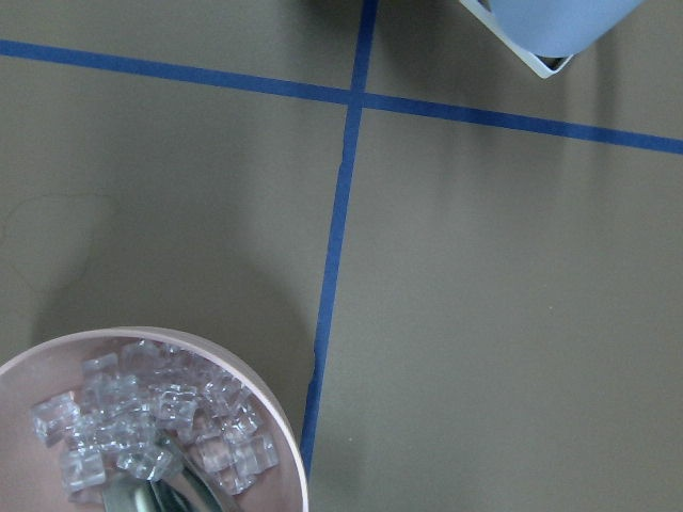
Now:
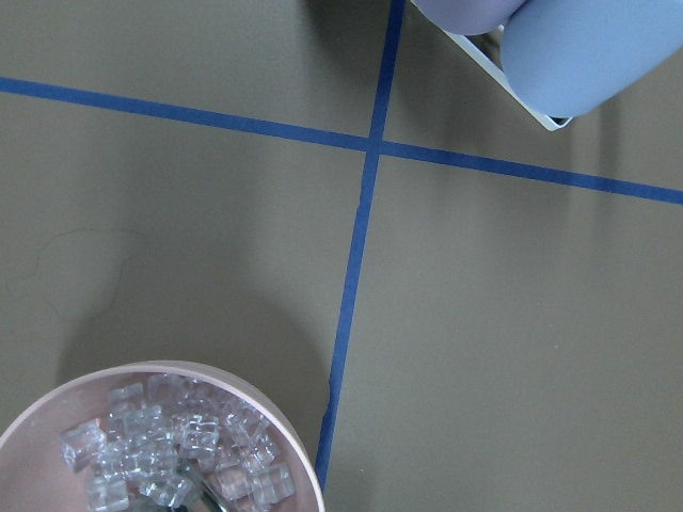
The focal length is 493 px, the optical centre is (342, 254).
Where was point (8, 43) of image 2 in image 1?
out of view
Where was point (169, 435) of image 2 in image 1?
[145, 407]
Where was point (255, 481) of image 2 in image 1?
[238, 452]
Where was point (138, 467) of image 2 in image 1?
[113, 440]
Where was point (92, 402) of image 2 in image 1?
[64, 373]
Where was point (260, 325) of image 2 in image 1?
[241, 292]
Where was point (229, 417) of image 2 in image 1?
[208, 386]
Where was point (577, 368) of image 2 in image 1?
[574, 330]
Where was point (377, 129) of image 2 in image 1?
[359, 80]
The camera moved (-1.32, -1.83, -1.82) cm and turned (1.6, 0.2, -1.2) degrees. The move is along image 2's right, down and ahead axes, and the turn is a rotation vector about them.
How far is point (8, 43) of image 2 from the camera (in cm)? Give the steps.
In image 1: out of view, so can't triangulate
Depth by eye ≈ 34.6 cm
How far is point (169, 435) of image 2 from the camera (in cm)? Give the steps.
In image 1: (145, 407)
Lens distortion: small
With the camera's turn undone = (145, 407) rotated by (-1.6, -0.2, 1.2) degrees = (138, 418)
Disparity in x = 138 - 169 = -31 px
Pixels from centre = 138 - 342 = -204 px
Depth = (focal length × move right - pixels from centre × move ahead) / disparity = (493 × (-1.32) - (-204) × (-1.82)) / (-31) = (-650.76 - 371.28) / (-31) = -1022.04 / (-31) = 33.0 cm
